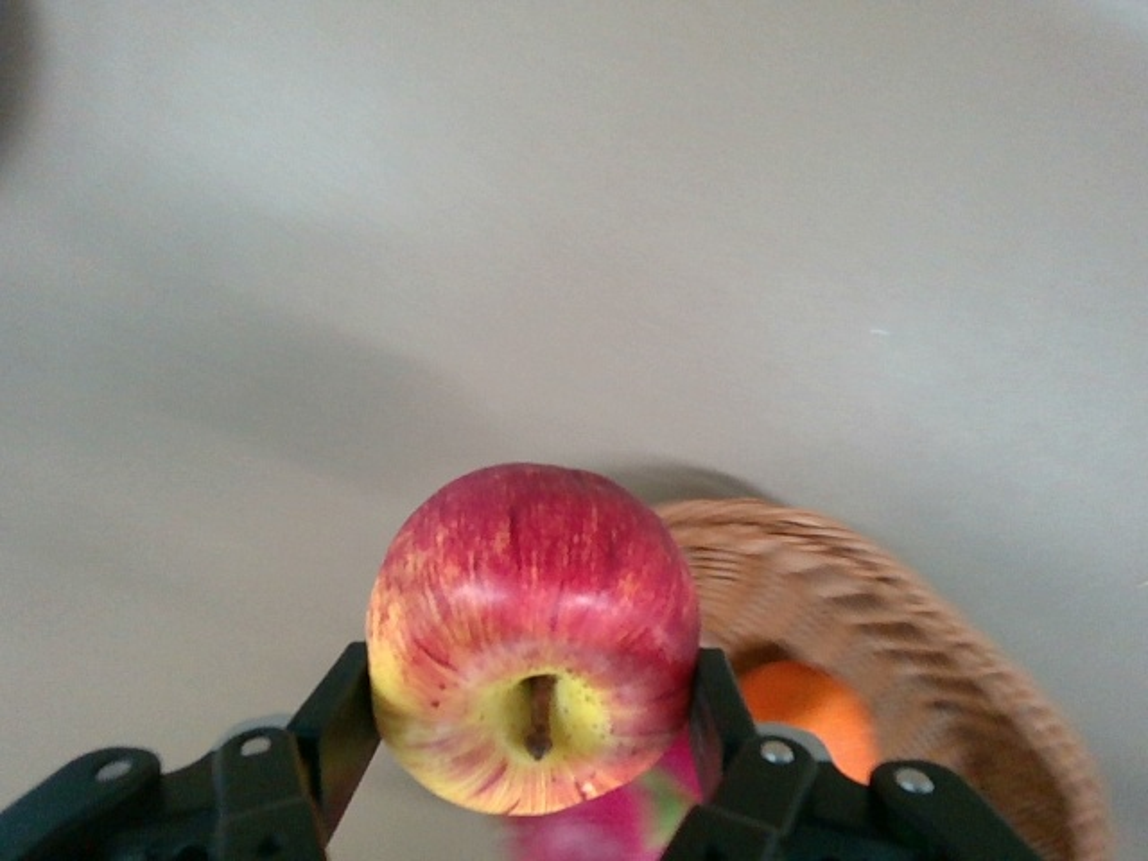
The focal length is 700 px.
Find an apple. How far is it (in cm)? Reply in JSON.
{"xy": [535, 617], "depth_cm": 12.5}
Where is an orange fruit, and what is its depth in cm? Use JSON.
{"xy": [786, 691], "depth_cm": 33.4}
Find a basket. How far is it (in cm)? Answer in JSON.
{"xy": [795, 587], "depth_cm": 35.2}
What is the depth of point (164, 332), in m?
0.379
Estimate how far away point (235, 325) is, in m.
0.377
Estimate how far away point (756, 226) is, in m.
0.356
